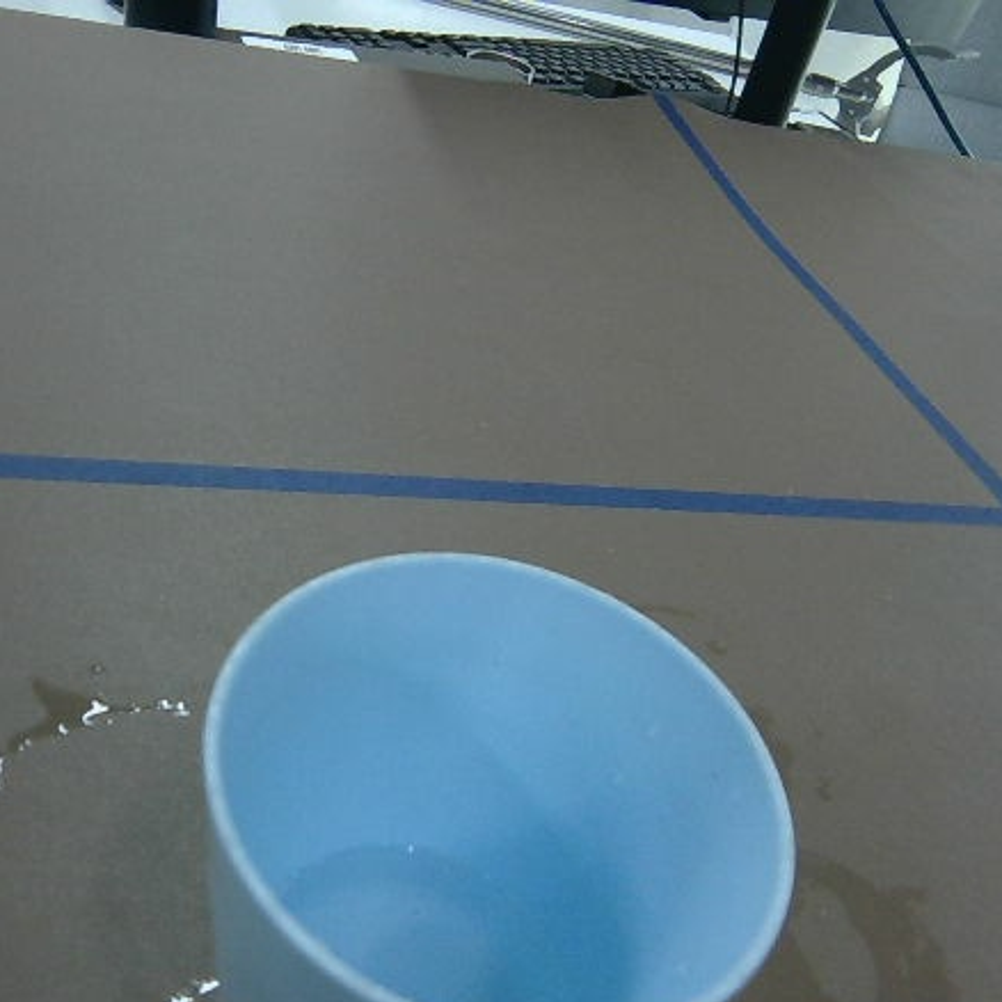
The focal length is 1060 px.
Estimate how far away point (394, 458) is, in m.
0.327
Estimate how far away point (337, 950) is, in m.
0.192
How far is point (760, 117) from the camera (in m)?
0.749
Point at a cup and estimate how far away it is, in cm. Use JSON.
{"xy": [495, 849], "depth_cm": 19.3}
